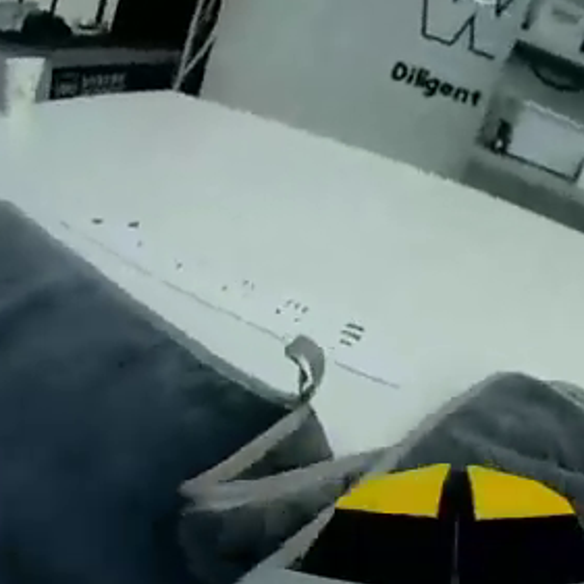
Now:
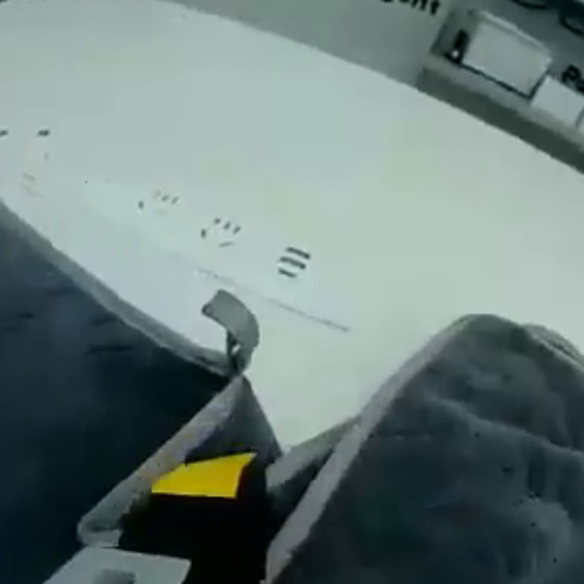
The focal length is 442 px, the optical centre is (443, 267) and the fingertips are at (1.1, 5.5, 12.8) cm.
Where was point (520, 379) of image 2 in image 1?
[538, 420]
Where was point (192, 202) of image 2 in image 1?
[266, 286]
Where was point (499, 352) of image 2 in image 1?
[521, 399]
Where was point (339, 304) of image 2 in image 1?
[392, 366]
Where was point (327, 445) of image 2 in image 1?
[369, 461]
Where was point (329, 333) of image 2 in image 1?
[382, 388]
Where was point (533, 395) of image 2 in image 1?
[548, 432]
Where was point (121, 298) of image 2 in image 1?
[211, 352]
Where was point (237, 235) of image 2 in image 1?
[306, 314]
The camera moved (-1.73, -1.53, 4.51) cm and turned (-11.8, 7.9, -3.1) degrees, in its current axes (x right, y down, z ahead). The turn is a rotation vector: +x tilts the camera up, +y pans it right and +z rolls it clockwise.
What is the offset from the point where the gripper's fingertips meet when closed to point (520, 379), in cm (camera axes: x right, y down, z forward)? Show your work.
Same point in image 1: (538, 420)
Lens distortion: too large to triangulate
Depth by eye ≈ 20.3 cm
Right of the camera ≈ 3.6 cm
Down from the camera ≈ 5.3 cm
From the fingertips = (right, down, depth) - fingertips = (3.6, 5.3, 20.3) - (1.1, 5.5, 12.8) = (2.5, -0.2, 7.5) cm
Between the fingers? no
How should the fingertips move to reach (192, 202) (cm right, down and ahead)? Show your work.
Same point in image 1: (266, 286)
Lens distortion: too large to triangulate
Depth by eye ≈ 21.9 cm
Right of the camera ≈ -14.2 cm
Down from the camera ≈ -3.7 cm
From the fingertips = (right, down, depth) - fingertips = (-14.2, -3.7, 21.9) - (1.1, 5.5, 12.8) = (-15.3, -9.2, 9.1) cm
Between the fingers? no
